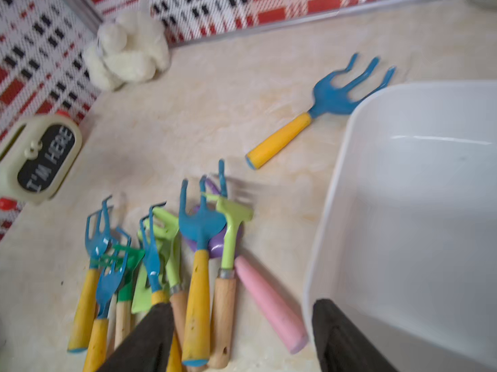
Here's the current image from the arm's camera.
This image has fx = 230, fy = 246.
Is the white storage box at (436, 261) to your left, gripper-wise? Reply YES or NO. NO
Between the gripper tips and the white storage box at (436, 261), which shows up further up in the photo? The white storage box at (436, 261) is further up in the photo.
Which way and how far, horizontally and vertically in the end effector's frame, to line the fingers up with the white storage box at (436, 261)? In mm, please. It's 173 millimeters right and 54 millimeters down.
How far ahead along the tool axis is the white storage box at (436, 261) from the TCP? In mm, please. Roughly 91 millimeters ahead of the tips.
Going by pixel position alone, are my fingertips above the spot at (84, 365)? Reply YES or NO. YES.
